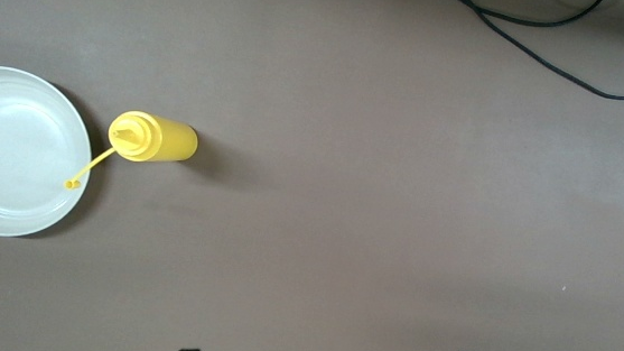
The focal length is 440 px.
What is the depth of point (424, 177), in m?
0.579
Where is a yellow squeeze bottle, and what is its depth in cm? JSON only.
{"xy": [155, 137], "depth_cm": 41.8}
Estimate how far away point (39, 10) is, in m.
0.518
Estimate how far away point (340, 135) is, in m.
0.562
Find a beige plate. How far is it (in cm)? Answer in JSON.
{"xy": [28, 151], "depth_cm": 52.5}
